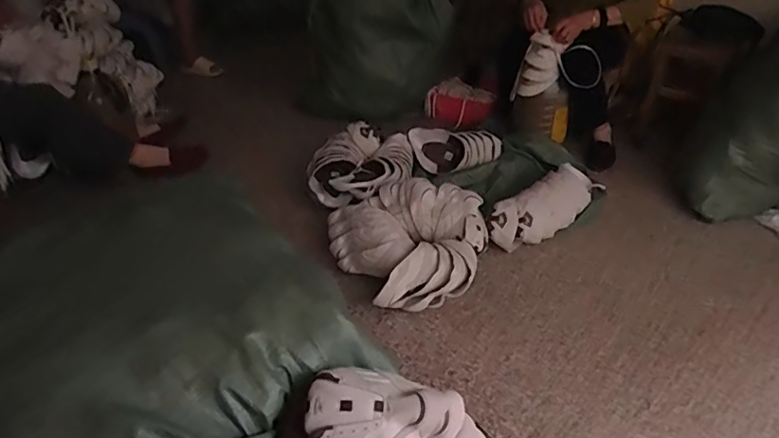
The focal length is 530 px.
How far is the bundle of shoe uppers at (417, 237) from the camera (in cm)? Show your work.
Edge pixels: (328, 245), (487, 244)
Actual size ≈ 41.3 cm
Size in pixels = √((487 − 328)² + (245 − 244)²) = 159 px
Distance from the camera = focal length × actual size ÷ size in pixels = 530 × 41.3 ÷ 159 = 137.7 cm
